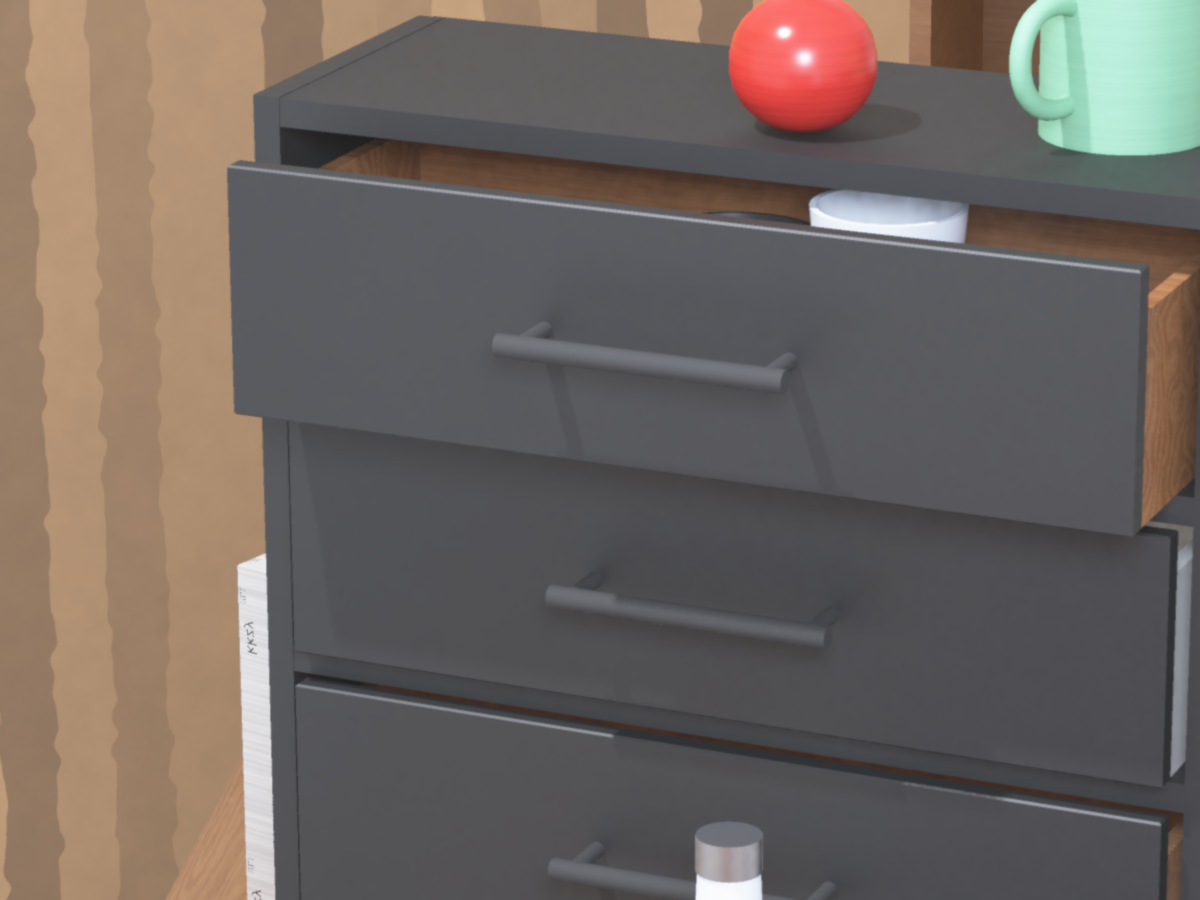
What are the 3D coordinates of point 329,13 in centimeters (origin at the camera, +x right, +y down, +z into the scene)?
(-26.8, -43.3, 495.2)

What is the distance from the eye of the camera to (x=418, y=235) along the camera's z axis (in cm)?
229.9

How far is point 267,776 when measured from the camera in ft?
9.396

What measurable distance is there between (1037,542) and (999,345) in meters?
0.122

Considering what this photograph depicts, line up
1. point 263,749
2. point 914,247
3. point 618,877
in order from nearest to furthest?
point 914,247, point 618,877, point 263,749

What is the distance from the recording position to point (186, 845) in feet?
16.877

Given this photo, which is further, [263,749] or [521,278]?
[263,749]

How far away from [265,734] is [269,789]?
34 mm

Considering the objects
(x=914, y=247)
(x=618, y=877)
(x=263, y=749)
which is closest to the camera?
(x=914, y=247)

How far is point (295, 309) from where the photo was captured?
2.338 meters

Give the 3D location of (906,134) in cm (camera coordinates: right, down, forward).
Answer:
(14.2, -14.6, 231.5)

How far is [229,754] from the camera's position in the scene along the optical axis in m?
5.137

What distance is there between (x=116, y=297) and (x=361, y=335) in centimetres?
263.5

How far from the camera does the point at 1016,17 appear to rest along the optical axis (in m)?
4.056

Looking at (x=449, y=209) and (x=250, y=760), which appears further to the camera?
(x=250, y=760)

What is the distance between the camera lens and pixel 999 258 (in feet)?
7.155

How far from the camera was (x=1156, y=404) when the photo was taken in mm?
2207

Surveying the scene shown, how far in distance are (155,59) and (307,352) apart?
257.9cm

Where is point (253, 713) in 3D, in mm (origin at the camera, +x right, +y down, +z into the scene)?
(-198, 151, 2858)

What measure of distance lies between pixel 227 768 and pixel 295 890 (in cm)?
263.8

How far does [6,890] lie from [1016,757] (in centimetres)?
288.3

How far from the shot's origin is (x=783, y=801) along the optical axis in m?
2.369

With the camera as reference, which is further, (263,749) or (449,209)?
(263,749)
